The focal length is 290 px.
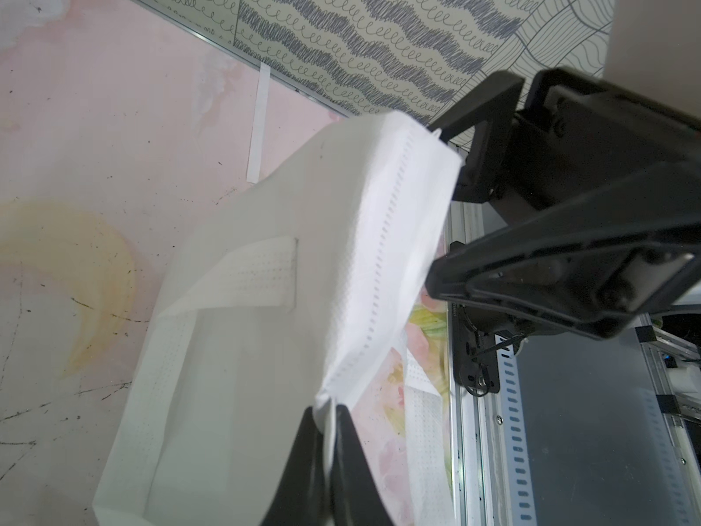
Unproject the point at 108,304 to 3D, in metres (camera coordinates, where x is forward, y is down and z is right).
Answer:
(0.238, 0.034, -0.210)

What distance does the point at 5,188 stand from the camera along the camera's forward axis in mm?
225

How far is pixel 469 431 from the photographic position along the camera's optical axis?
386 mm

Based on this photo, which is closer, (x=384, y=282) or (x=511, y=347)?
(x=384, y=282)

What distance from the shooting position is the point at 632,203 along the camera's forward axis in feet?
0.316

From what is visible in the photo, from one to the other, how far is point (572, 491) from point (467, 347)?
23.1 centimetres

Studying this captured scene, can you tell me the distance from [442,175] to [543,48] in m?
0.484

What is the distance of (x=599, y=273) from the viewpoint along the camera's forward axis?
4.66 inches

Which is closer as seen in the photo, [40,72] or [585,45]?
[40,72]

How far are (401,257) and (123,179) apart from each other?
0.311 m

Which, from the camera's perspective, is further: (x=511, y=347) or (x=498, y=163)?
(x=511, y=347)

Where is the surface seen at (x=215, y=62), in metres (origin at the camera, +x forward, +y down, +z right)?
(0.375, -0.251, -0.182)

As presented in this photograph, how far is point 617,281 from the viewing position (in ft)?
0.390

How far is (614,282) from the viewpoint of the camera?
0.119m

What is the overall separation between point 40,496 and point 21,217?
201mm

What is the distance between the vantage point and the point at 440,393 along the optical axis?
38.2 cm

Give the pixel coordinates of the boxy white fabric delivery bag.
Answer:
[257,292]

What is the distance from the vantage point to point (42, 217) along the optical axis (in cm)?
23.2
